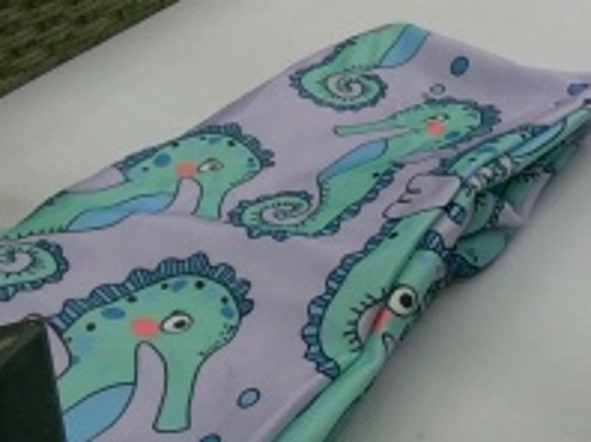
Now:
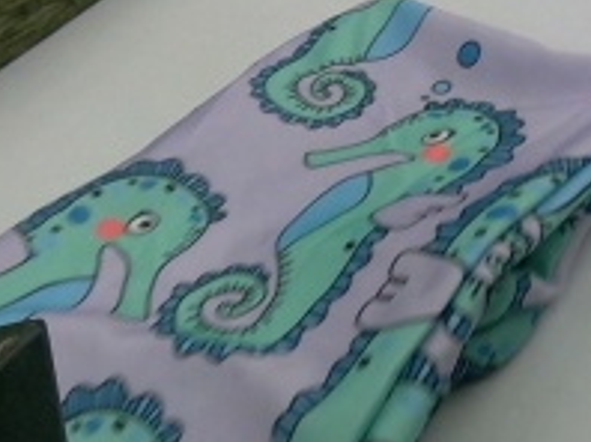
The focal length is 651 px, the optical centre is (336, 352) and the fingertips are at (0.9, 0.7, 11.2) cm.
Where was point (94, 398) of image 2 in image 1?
[182, 266]
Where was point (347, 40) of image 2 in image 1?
[365, 52]
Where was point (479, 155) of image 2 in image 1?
[467, 130]
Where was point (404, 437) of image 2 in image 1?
[421, 284]
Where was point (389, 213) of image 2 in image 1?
[403, 158]
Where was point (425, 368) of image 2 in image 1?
[435, 240]
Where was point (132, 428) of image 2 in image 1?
[211, 285]
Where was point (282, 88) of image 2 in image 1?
[314, 82]
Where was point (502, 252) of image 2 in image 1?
[487, 172]
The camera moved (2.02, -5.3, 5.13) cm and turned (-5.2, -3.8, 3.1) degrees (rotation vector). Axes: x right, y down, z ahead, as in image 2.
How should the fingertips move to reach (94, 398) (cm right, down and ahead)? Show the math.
In image 1: (182, 266)
Lens distortion: small
Corrected for the turn = (182, 266) rotated by (5.2, 3.8, -3.1) degrees = (219, 214)
Shift in y = 214 - 398 = -184 px
Pixels from centre = 214 - 352 = -138 px
Depth = (focal length * move down - pixels from centre * move ahead) / shift = (651 * (-5.3) - (-138) * 5.13) / (-184) = (-3450.3 - (-707.94)) / (-184) = -2742.36 / (-184) = 14.9 cm
Right of the camera = (x - centre x) * depth / focal length = (94 - 336) * 14.9 / 651 = -5.5 cm
Down from the camera = (y - centre y) * depth / focal length = (398 - 352) * 14.9 / 651 = 1.1 cm
From the fingertips = (right, down, depth) - fingertips = (-5.5, 1.1, 14.9) - (0.9, 0.7, 11.2) = (-6.4, 0.4, 3.7) cm
Is that point where the fingertips would close? no
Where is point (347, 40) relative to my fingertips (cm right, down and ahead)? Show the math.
In image 1: (365, 52)
Lens distortion: small
Corrected for the turn = (365, 52) rotated by (5.2, 3.8, -3.1) degrees = (392, -27)
Shift in y = -27 - 40 = -67 px
Pixels from centre = -27 - 352 = -379 px
Depth = (focal length * move down - pixels from centre * move ahead) / shift = (651 * (-5.3) - (-379) * 5.13) / (-67) = (-3450.3 - (-1944.27)) / (-67) = -1506.03 / (-67) = 22.5 cm
Right of the camera = (x - centre x) * depth / focal length = (347 - 336) * 22.5 / 651 = 0.4 cm
Down from the camera = (y - centre y) * depth / focal length = (40 - 352) * 22.5 / 651 = -10.8 cm
From the fingertips = (right, down, depth) - fingertips = (0.4, -10.8, 22.5) - (0.9, 0.7, 11.2) = (-0.5, -11.5, 11.3) cm
Is that point where the fingertips would close? no
